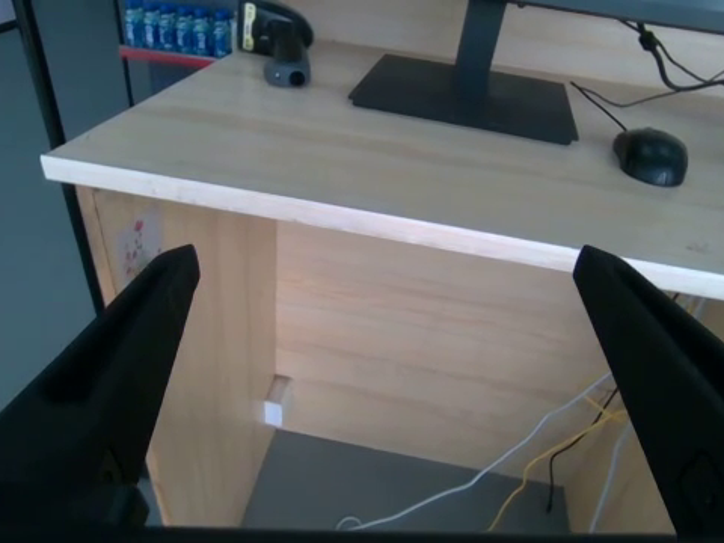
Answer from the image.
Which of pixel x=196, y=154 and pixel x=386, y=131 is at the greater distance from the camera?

Pixel x=386, y=131 is the more distant one.

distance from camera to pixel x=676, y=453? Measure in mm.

Roughly 90 mm from the viewpoint.

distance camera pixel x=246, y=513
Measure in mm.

1082 mm, roughly.

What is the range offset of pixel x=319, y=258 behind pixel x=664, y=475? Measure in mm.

By about 853 mm.

